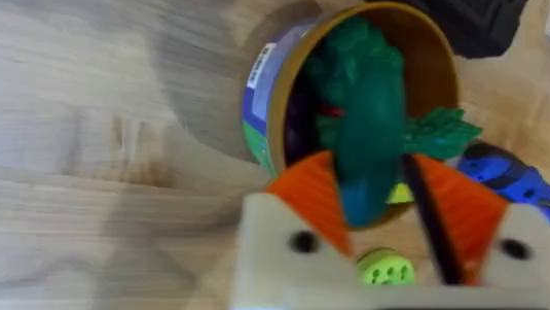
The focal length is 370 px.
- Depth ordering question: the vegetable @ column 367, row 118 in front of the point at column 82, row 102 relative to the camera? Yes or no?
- yes
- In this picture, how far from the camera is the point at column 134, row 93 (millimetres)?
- 253 mm
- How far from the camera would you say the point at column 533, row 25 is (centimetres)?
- 41.0 cm
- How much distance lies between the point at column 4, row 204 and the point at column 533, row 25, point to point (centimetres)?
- 51.8 cm
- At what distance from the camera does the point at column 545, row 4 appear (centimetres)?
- 41.0 cm
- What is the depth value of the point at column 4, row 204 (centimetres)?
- 23.8 cm
